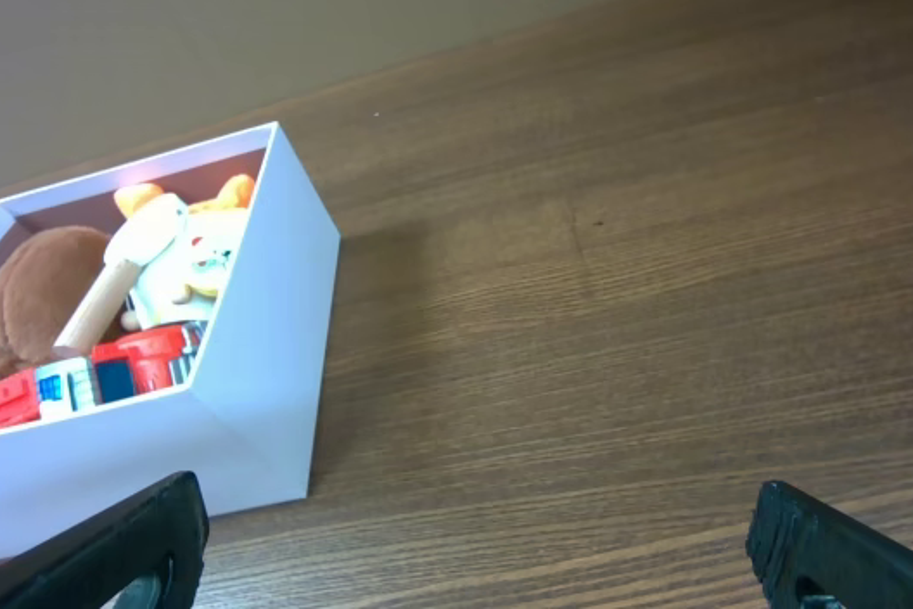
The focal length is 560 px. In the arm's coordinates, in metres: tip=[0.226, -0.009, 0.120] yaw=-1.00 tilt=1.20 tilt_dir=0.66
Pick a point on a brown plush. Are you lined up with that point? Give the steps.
Brown plush: at (45, 277)
Going straight down, the gripper lands: below the image
Error right in the image ≈ -0.244 m
Error up in the image ≈ 0.160 m
Image right, in the arm's axes = (cos(yaw), sin(yaw)) = (cos(-1.00), sin(-1.00)) = (0.540, -0.841)
Image up, in the arm's axes = (-sin(yaw), cos(yaw)) = (0.841, 0.540)
Move = error right * image right + error up * image up = -0.244 * (0.540, -0.841) + 0.160 * (0.841, 0.540) = (0.003, 0.292) m
Goal = tip + move = (0.226, -0.009) + (0.003, 0.292) = (0.229, 0.283) m
Distance to move = sqrt(0.003^2 + 0.292^2) = 0.292 m
Lined up (within 0.02 m)? 0.292 >= 0.02, so no
